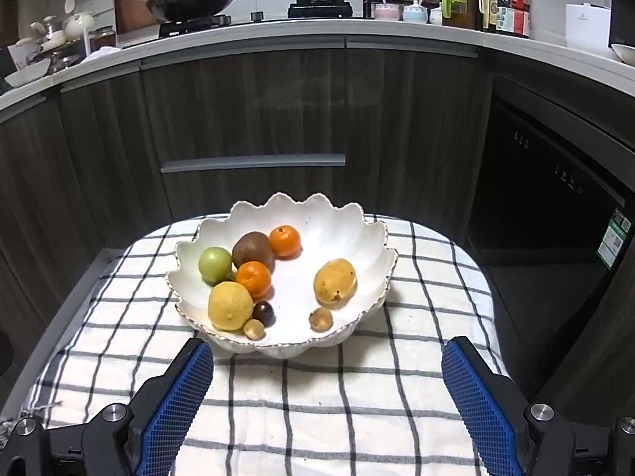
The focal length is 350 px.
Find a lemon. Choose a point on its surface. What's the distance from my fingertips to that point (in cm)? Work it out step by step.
Where the fingertips would meet: pixel (330, 342), depth: about 12.9 cm
Lemon: pixel (229, 304), depth: about 36.8 cm
Forward = object depth - fingertip depth = 36.8 - 12.9 = 23.9 cm
Right of the fingertips: about -11.0 cm
Down from the fingertips: about 2.7 cm
Total distance = sqrt(forward^2 + right^2 + down^2) = sqrt(23.9^2 + (-11.0)^2 + 2.7^2) = 26.4 cm
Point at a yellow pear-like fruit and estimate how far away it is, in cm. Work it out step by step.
Pixel: (334, 281)
Edges: (317, 301), (353, 265)
Apparent size = sqrt((353 - 317)^2 + (301 - 265)^2) = 51 px
Real size: about 6.3 cm
Depth = focal length * real size / apparent size = 350 * 6.3 / 51 = 43.2 cm
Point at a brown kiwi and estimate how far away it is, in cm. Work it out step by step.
Pixel: (252, 248)
Edges: (233, 247), (273, 253)
Apparent size = sqrt((273 - 233)^2 + (253 - 247)^2) = 40 px
Real size: about 5.6 cm
Depth = focal length * real size / apparent size = 350 * 5.6 / 40 = 49.0 cm
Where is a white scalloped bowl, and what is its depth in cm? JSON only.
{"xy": [321, 208], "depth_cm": 52.4}
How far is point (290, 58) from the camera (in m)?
0.81
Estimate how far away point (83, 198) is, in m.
1.05
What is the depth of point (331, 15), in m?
0.88
